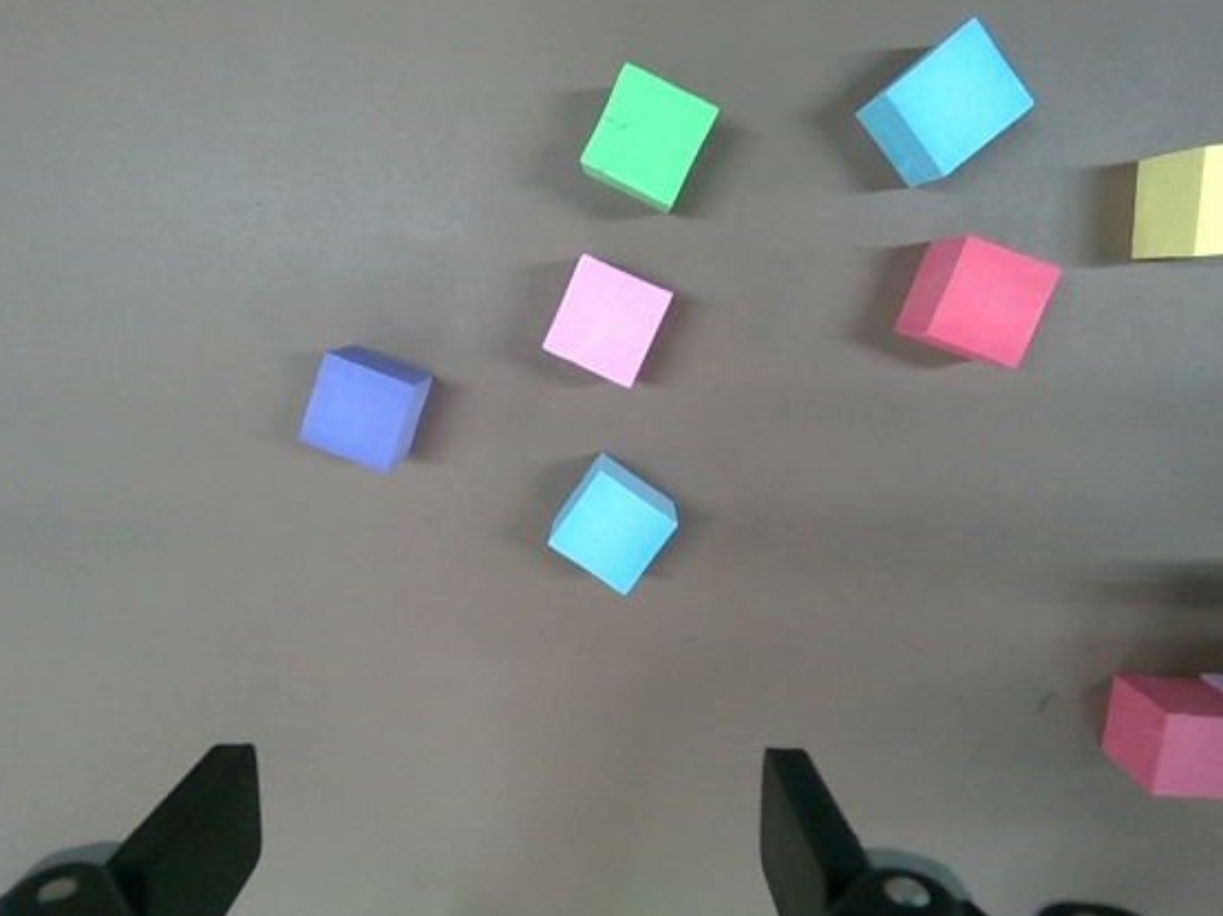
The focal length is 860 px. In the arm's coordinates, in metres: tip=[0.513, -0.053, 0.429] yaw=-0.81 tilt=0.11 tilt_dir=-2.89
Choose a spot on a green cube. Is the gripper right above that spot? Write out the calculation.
Green cube: at (652, 129)
Where the gripper would land: (581, 449)
Offset right in the picture ~ 0.047 m
Offset up in the picture ~ 0.196 m
Picture right, in the arm's axes = (cos(yaw), sin(yaw)) = (cos(-0.81), sin(-0.81)) = (0.689, -0.724)
Picture up, in the arm's axes = (-sin(yaw), cos(yaw)) = (0.724, 0.689)
Move = offset right * picture right + offset up * picture up = 0.047 * (0.689, -0.724) + 0.196 * (0.724, 0.689) = (0.174, 0.101) m
Target = tip + move = (0.513, -0.053) + (0.174, 0.101) = (0.687, 0.048) m
Length of the move = sqrt(0.174**2 + 0.101**2) = 0.201 m
Lined up (within 0.02 m)? 0.201 >= 0.02, so no
